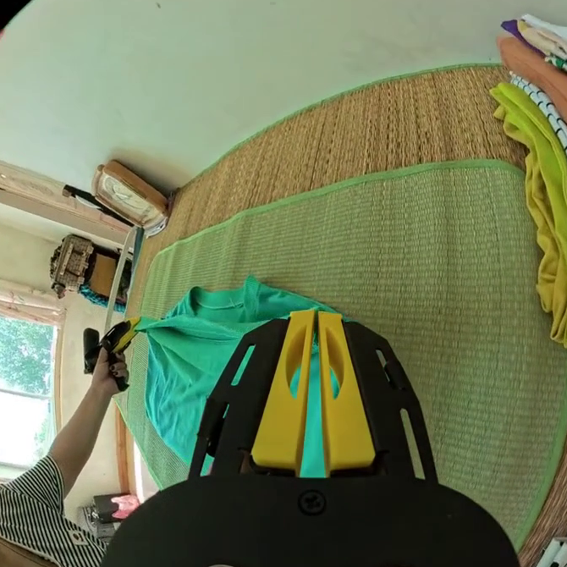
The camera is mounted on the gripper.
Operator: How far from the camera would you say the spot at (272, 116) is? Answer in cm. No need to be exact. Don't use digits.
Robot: fifty-three centimetres
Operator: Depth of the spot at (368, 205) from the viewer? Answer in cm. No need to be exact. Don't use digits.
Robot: thirty centimetres
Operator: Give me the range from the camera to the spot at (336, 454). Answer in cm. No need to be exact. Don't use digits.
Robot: five centimetres
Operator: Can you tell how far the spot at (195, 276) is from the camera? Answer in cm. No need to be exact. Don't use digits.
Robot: fifty-eight centimetres
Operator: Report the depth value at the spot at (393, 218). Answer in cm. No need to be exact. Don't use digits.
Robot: twenty-seven centimetres
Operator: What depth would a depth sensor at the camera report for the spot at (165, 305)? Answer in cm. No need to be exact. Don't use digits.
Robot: sixty-nine centimetres
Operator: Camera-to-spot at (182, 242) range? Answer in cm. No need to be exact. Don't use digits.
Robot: seventy-two centimetres
